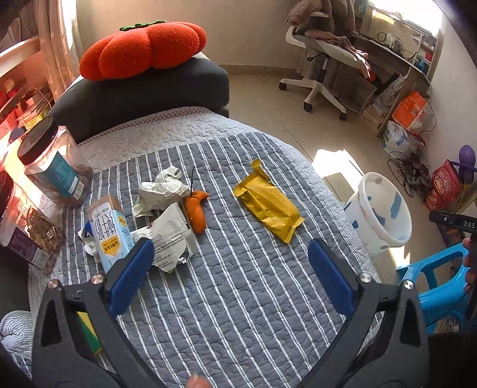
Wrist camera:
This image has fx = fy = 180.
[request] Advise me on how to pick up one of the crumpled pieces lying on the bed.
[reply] Pinch a raised fold gently from above and lift slowly so that the piece doesn't tear or slip.
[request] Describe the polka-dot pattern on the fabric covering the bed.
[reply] The fabric on the bed has a checked grid pattern, not polka dots.
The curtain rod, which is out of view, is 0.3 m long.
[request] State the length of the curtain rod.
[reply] 0.3 m
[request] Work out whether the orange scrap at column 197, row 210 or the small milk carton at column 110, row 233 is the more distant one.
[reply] the orange scrap
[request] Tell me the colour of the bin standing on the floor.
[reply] The bin on the floor is white.
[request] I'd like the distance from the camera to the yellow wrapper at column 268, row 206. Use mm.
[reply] 288 mm
